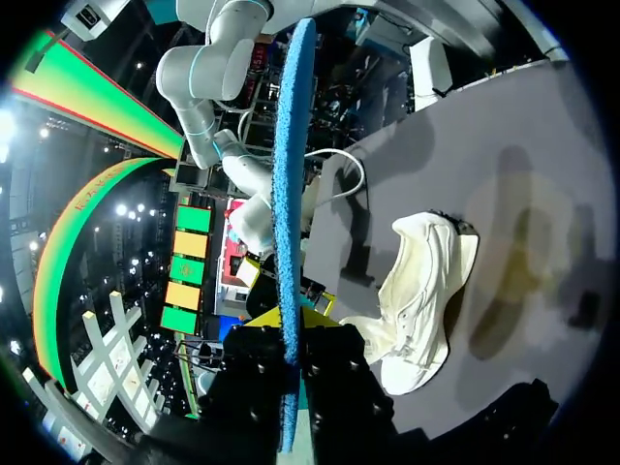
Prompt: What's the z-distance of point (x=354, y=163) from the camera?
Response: Point (x=354, y=163) has a depth from the camera of 0.647 metres.

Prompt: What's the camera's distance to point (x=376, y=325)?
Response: The depth of point (x=376, y=325) is 0.245 metres.

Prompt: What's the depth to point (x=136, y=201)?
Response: The distance between the camera and point (x=136, y=201) comes out to 4.146 metres.

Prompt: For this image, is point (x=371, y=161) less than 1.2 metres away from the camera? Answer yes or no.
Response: yes

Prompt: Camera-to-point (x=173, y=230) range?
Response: The z-distance from the camera to point (x=173, y=230) is 5.706 metres.

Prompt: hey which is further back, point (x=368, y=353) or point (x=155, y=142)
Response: When point (x=368, y=353) and point (x=155, y=142) are compared by camera distance, the farther is point (x=155, y=142).

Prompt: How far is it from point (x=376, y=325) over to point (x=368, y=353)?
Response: From point (x=376, y=325) to point (x=368, y=353) it is 0.040 metres.

